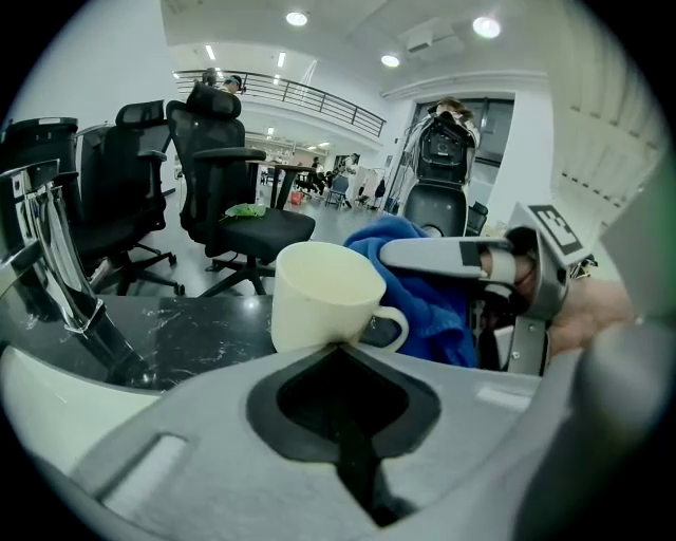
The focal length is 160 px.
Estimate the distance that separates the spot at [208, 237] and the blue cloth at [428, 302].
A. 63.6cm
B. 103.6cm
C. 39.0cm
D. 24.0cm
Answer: A.
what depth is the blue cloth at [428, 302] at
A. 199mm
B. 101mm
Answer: B.
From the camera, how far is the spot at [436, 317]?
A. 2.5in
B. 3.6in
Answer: B.
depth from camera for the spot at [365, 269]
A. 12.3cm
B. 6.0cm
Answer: A.
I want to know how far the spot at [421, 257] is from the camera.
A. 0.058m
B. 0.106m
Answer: B.
